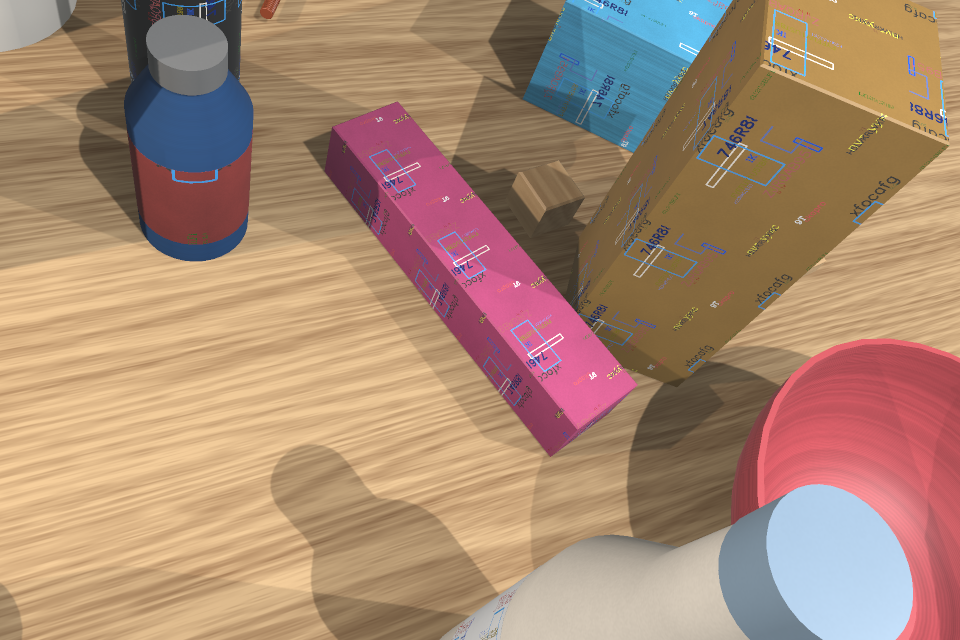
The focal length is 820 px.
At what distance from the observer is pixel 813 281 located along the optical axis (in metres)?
0.512

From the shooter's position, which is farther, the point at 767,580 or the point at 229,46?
the point at 229,46

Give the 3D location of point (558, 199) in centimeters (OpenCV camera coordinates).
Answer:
(4.3, -6.6, 44.9)

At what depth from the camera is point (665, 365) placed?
428 mm

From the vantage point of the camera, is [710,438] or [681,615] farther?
[710,438]

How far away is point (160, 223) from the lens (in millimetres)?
379

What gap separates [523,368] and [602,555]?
6.76 inches

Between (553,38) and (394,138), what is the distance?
4.83 inches

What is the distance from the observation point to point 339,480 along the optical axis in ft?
1.210

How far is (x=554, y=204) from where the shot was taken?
447mm

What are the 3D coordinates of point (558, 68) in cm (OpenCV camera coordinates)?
(4.7, -15.1, 49.2)

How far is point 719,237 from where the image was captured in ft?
1.119

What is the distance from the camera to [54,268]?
381 mm

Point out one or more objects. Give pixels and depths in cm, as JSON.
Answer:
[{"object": "bottle", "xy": [190, 141], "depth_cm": 33.2}]

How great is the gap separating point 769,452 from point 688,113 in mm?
177

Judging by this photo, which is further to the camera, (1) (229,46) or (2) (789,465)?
(2) (789,465)

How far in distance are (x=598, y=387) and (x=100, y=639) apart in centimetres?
23.2

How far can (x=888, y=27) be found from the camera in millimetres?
303
